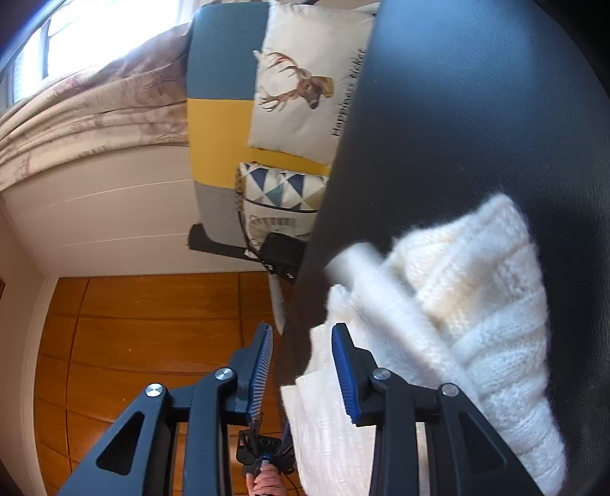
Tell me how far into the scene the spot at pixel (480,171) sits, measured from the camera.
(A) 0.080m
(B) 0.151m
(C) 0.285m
(A) 0.080m
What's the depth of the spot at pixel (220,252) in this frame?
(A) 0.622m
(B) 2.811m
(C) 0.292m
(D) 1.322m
(D) 1.322m
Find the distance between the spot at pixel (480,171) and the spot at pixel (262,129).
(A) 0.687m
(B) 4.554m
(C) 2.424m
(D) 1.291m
(A) 0.687m
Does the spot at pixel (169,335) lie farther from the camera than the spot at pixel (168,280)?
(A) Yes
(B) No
(B) No
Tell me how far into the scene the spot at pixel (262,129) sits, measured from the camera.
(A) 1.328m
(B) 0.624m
(B) 0.624m
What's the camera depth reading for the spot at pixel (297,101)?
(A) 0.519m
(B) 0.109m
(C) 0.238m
(A) 0.519m
